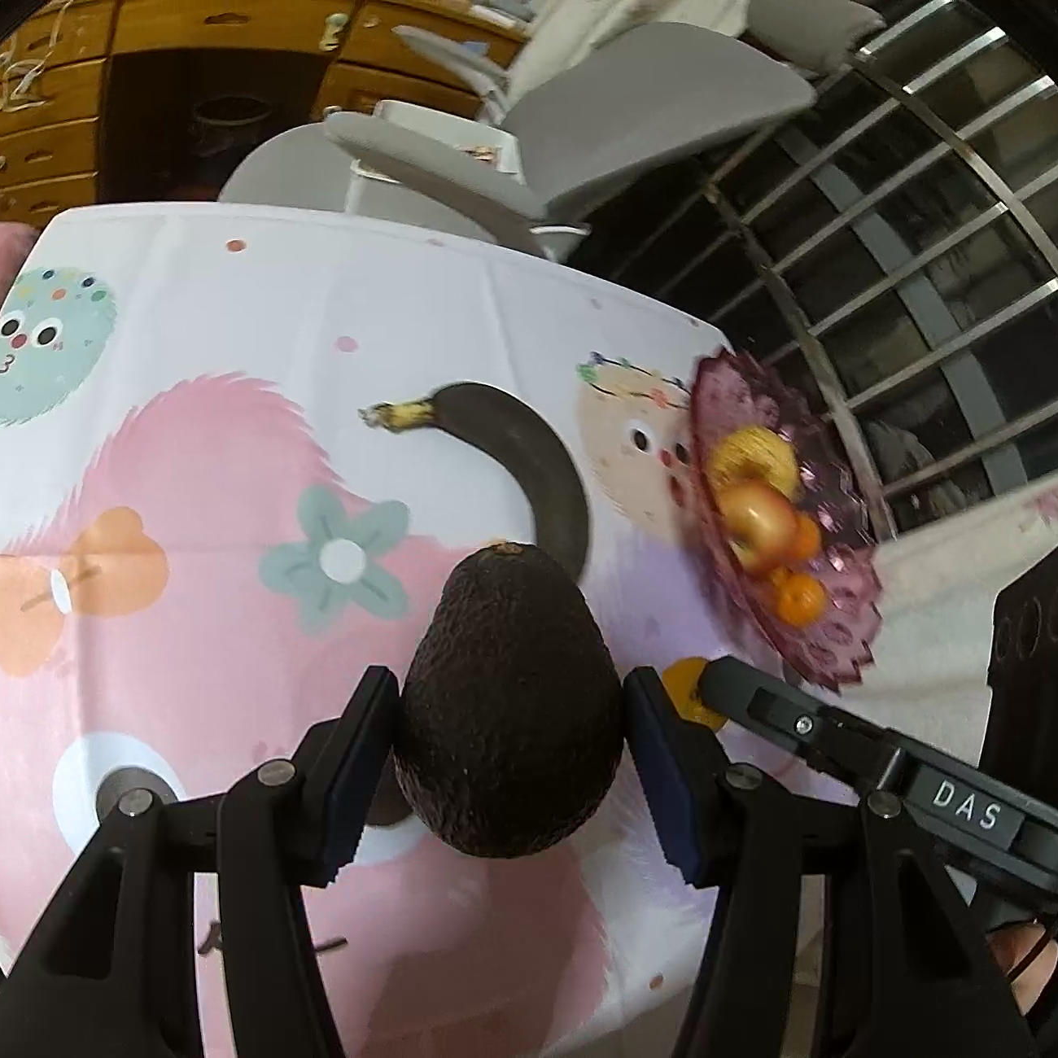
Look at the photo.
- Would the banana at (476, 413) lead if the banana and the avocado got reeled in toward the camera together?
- No
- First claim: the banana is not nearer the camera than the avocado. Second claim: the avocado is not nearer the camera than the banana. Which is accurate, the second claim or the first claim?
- The first claim
